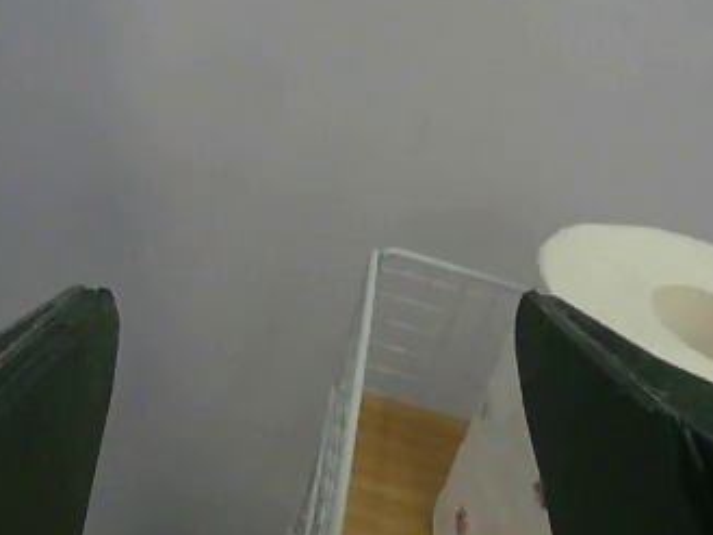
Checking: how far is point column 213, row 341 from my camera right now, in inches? 20.7 inches.
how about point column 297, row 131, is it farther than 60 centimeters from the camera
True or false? False.
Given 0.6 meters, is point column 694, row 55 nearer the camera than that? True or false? True.
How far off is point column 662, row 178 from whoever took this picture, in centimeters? 44.5 centimeters.
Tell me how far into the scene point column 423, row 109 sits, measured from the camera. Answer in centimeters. 43.1 centimeters.
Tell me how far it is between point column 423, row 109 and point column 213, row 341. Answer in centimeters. 19.8 centimeters.
